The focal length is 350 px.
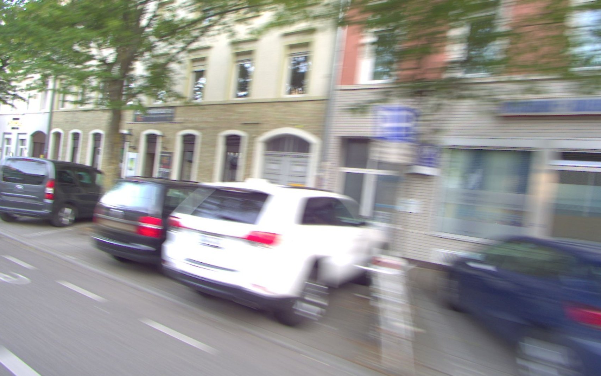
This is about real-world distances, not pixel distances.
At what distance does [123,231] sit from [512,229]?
342 inches

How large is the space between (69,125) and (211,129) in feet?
37.4

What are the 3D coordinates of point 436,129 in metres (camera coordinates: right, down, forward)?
(1.98, -0.82, 5.14)

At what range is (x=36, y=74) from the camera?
8813 mm

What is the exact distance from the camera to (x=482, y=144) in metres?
9.12

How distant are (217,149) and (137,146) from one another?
530 centimetres

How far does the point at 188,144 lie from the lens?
14.9 metres

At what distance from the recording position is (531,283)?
3.86 m

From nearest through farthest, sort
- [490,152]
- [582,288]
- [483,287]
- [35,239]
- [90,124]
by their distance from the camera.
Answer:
[582,288] < [483,287] < [35,239] < [490,152] < [90,124]

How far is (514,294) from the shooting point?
4033 millimetres

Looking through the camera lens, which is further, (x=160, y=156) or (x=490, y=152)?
(x=160, y=156)

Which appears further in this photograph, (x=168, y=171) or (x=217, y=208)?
(x=168, y=171)

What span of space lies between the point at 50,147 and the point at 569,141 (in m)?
24.9

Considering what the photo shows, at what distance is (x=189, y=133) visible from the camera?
14.8 meters

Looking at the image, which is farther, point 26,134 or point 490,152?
point 26,134

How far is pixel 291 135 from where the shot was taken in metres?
12.3

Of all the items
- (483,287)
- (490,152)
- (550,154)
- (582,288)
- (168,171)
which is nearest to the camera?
(582,288)

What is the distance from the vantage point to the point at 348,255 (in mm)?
5478

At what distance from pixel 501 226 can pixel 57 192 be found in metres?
11.5

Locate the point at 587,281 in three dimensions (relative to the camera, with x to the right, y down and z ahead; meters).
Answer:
(2.69, 0.84, 3.29)

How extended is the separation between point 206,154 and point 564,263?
497 inches

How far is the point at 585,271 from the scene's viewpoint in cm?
334

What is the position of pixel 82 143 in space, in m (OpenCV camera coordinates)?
(-12.10, -2.38, 19.06)
